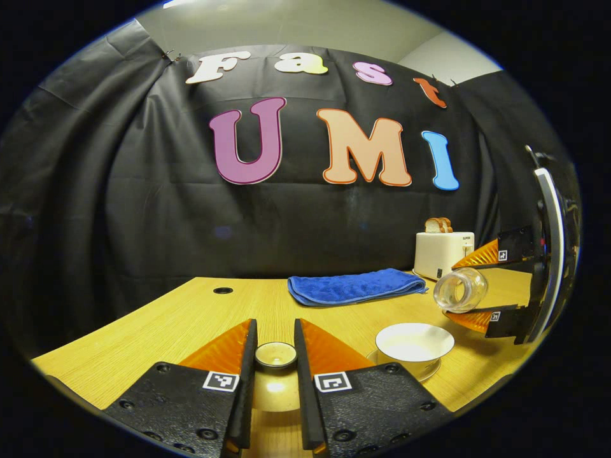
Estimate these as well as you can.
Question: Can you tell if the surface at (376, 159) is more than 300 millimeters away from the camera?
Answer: yes

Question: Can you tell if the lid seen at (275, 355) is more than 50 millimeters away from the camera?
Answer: yes

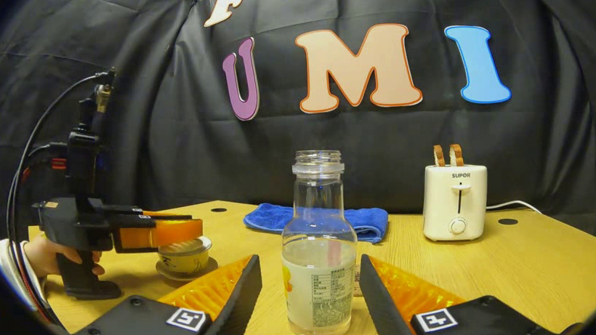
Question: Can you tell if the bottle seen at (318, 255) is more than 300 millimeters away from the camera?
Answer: no

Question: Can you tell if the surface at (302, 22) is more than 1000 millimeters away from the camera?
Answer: no

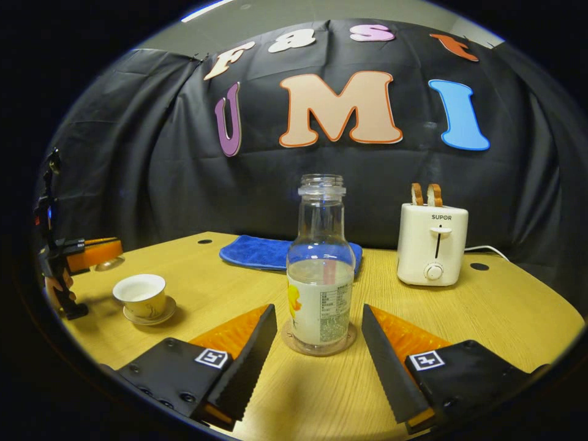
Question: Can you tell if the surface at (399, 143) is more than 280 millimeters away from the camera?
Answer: yes

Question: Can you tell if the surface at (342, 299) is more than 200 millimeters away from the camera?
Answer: no

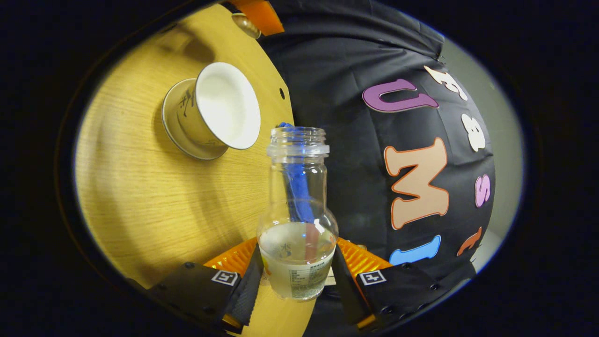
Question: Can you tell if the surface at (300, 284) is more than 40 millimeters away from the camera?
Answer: yes

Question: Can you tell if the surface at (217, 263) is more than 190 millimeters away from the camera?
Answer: no

